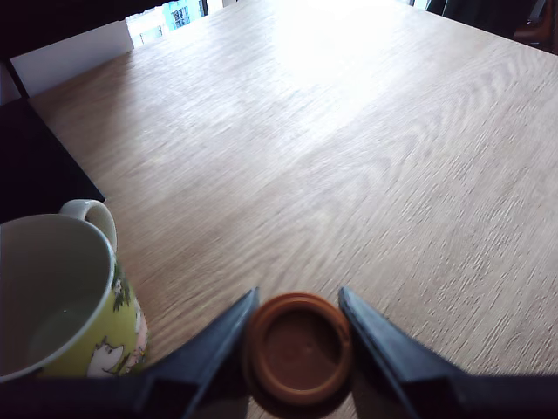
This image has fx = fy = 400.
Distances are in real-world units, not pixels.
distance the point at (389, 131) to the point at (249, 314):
0.290 meters
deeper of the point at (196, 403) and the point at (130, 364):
The point at (130, 364)
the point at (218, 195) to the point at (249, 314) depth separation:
0.209 meters
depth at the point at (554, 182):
0.305 meters
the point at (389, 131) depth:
0.353 meters
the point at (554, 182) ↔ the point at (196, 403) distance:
0.329 meters
